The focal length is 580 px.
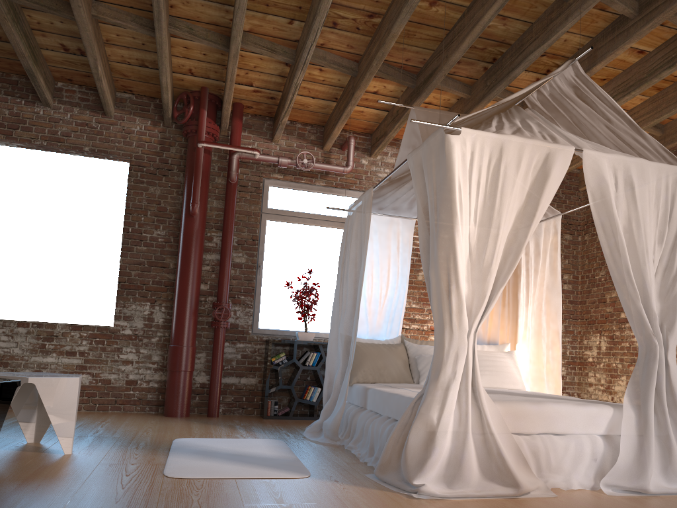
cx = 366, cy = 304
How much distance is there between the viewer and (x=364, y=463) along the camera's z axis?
3972 millimetres

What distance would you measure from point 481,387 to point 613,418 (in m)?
1.05

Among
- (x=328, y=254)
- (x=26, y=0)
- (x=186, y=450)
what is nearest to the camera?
(x=186, y=450)

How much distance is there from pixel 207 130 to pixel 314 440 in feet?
11.3

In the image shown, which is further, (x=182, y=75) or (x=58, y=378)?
(x=182, y=75)

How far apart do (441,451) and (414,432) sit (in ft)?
0.62

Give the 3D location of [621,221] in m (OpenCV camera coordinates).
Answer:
(1.64, -0.53, 3.76)

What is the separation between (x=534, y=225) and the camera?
3.51 meters

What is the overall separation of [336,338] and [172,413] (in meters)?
1.93

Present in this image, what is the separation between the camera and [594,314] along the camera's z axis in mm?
7398

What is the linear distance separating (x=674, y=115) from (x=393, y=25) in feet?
11.6

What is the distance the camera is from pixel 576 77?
3805 mm

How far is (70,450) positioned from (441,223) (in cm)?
273

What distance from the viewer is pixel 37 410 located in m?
4.07

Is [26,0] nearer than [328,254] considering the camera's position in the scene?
Yes

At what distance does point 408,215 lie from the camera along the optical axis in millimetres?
5683

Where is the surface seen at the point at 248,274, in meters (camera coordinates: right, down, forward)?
(-1.33, -0.34, 6.49)

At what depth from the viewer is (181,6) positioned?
187 inches

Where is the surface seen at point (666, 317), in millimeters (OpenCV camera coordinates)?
(1949, 83, 3798)

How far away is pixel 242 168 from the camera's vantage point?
6548 millimetres

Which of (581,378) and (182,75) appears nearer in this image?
(182,75)

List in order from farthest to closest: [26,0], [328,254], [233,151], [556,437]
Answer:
[328,254], [233,151], [26,0], [556,437]

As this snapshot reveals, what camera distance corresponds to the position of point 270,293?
6.64m
